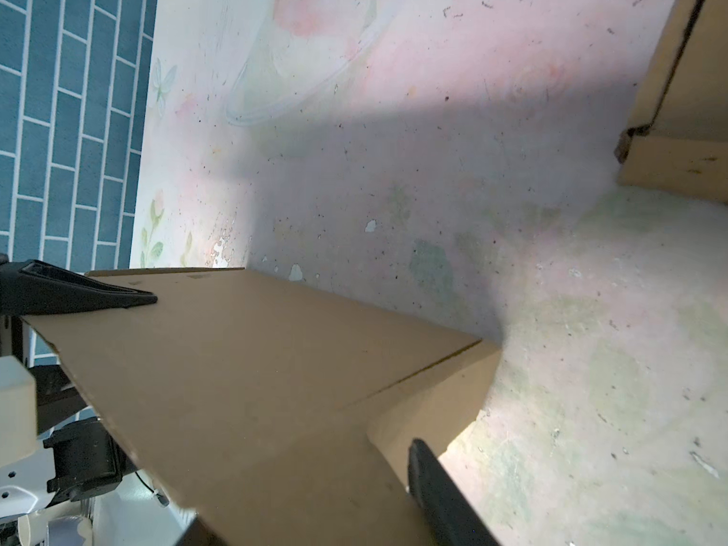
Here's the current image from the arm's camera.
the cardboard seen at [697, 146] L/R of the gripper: Right
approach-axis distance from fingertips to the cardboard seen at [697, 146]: 0.073 m
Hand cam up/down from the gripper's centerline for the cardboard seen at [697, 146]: Up
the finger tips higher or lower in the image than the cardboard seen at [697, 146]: Lower
